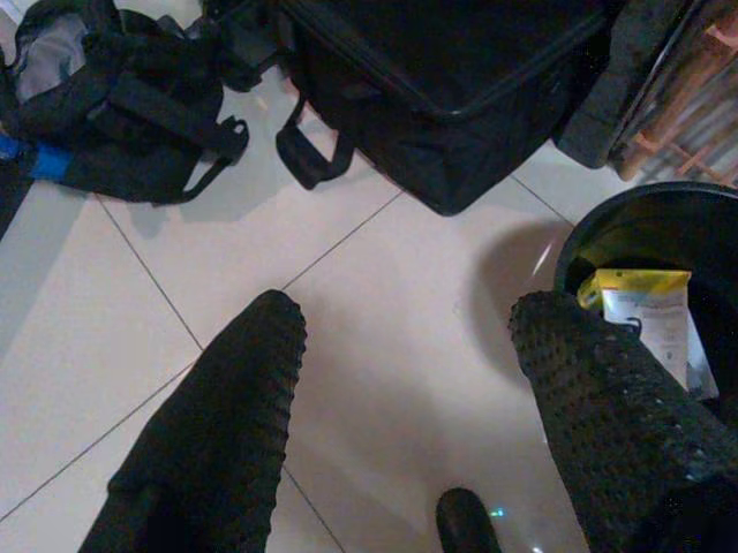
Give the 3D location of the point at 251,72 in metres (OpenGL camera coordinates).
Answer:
(-0.213, 0.365, -0.840)

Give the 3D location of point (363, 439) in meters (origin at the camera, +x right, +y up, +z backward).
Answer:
(-0.009, -0.226, -0.642)

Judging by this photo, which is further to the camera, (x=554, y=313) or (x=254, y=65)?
(x=254, y=65)

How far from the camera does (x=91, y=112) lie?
0.585 m

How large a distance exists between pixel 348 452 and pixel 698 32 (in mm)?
638

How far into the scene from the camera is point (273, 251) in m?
0.757

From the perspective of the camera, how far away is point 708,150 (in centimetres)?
64.3

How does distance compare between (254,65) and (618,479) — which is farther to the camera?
(254,65)

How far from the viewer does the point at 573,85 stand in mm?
635

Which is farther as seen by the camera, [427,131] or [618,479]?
[427,131]

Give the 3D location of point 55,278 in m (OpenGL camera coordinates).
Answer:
(-0.535, -0.006, -0.793)

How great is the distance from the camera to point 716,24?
1.544 feet

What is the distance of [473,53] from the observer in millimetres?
537

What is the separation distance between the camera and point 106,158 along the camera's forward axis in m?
0.697

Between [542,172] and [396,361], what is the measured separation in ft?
1.239

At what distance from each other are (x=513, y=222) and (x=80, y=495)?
29.34 inches

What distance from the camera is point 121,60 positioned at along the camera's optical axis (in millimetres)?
569

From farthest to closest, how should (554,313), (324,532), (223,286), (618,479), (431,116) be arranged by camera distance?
(223,286) > (324,532) > (431,116) > (554,313) > (618,479)

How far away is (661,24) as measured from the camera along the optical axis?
1.651 ft

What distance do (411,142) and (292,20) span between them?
23.8cm

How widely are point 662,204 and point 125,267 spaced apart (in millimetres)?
772

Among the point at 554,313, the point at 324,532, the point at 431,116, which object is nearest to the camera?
the point at 554,313

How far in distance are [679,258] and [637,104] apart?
20.7 centimetres
